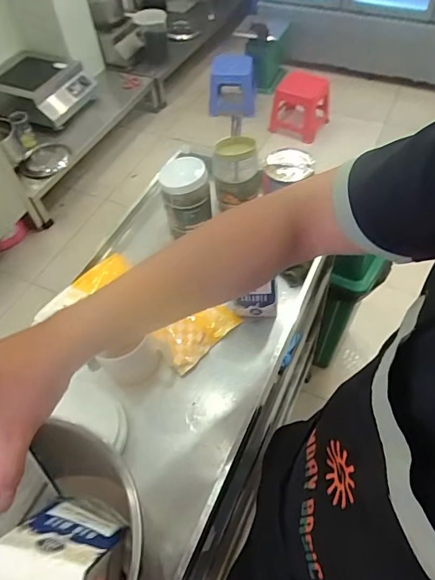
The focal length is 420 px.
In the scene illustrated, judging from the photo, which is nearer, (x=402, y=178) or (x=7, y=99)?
(x=402, y=178)

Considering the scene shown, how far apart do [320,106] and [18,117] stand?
65.47 inches

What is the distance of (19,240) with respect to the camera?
6.888 feet

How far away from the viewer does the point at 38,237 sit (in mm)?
2087

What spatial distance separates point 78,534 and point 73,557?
36 mm

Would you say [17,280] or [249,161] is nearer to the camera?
[249,161]

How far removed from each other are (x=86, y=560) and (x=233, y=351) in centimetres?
42.2

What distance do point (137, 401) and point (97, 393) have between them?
0.062m

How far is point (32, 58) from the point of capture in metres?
2.347

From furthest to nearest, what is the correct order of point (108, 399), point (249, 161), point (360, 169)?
point (249, 161) > point (108, 399) > point (360, 169)

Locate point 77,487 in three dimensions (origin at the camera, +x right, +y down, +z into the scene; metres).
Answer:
(-0.176, 0.248, 0.536)

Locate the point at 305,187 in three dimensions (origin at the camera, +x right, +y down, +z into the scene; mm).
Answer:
(82, -95, 390)

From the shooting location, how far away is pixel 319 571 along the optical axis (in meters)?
0.360

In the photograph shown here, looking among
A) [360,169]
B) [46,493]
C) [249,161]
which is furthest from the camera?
[249,161]

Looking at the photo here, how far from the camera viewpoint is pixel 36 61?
2.351 m

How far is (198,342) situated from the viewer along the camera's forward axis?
692mm

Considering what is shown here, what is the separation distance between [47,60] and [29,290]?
1.352 meters

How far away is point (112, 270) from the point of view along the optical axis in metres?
0.800

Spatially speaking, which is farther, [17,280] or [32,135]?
[32,135]

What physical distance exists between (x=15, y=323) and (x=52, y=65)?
1.451 m

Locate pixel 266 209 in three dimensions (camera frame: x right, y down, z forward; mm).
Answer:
(44, -72, 378)

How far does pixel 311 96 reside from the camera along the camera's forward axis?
2.516 meters

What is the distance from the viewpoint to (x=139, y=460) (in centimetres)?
61.0
